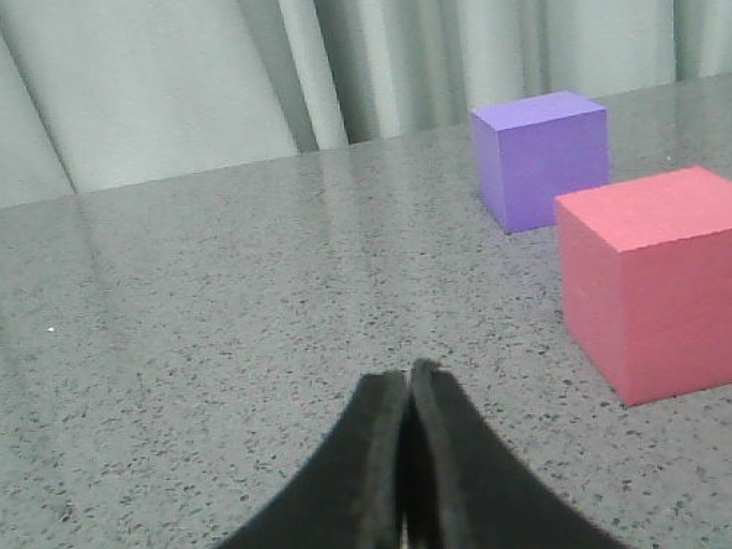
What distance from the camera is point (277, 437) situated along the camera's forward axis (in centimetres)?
26.5

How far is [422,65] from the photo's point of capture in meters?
0.649

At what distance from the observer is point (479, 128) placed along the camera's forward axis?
0.411m

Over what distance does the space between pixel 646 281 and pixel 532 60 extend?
19.10 inches

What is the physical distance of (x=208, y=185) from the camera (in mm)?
594

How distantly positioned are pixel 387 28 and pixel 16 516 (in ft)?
1.566

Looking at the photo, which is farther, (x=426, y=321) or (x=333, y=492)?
(x=426, y=321)

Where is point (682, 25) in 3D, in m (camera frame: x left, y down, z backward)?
(-0.287, -0.226, -0.635)

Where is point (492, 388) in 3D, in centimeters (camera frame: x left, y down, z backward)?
(-4.7, 4.2, -26.6)

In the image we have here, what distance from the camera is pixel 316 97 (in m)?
0.627

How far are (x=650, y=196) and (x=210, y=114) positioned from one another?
1.478 feet

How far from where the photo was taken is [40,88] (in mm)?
607

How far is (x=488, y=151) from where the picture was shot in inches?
15.82

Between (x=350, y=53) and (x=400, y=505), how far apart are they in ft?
1.912

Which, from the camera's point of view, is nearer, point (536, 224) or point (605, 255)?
point (605, 255)

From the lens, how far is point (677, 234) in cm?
22.1

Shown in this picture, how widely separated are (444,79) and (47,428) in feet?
1.566

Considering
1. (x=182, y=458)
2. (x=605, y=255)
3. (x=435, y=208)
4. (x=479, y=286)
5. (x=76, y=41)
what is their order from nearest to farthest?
(x=605, y=255) < (x=182, y=458) < (x=479, y=286) < (x=435, y=208) < (x=76, y=41)

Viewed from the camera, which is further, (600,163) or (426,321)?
(600,163)

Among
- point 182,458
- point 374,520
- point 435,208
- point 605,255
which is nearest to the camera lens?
point 374,520

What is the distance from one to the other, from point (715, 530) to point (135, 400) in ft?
0.729

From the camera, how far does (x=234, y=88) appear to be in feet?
2.012

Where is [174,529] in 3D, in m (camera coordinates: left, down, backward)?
(0.059, 0.079, -0.232)
